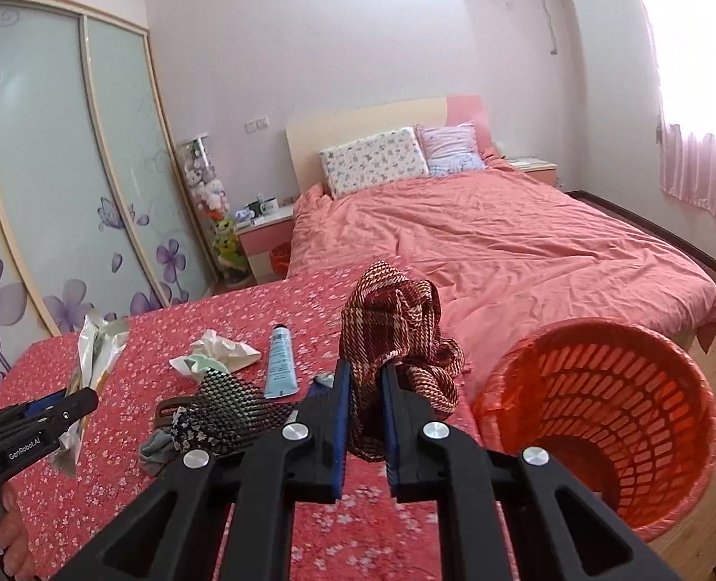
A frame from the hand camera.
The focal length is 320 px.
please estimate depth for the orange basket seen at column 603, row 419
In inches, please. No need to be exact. around 14 inches
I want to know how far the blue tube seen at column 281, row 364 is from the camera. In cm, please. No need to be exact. around 36 centimetres
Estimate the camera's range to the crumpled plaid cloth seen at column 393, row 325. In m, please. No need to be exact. around 0.13 metres
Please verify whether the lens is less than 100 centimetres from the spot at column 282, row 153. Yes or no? no
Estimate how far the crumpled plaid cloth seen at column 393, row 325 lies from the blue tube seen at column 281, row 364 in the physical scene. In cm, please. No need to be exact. around 26 centimetres
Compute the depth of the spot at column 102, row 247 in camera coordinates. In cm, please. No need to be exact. around 121 centimetres
